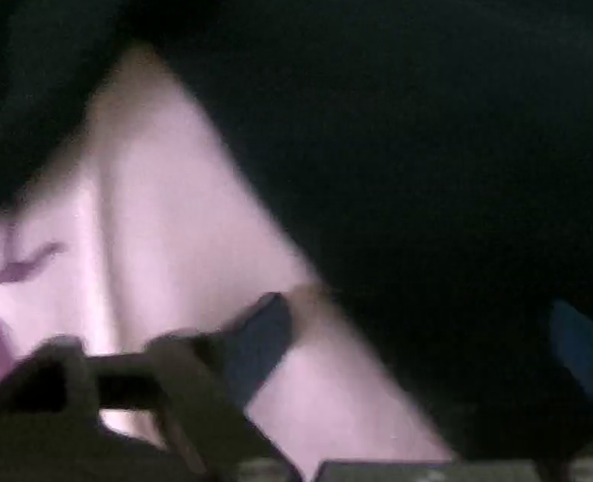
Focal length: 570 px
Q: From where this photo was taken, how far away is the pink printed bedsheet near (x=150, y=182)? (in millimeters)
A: 176 millimeters
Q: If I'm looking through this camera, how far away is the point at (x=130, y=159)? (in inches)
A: 7.0 inches
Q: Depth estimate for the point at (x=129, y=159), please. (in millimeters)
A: 178 millimeters
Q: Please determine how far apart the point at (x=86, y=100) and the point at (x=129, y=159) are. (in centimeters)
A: 2.7 centimeters
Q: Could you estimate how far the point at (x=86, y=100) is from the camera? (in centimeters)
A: 17.9 centimeters
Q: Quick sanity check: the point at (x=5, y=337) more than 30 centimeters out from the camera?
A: no
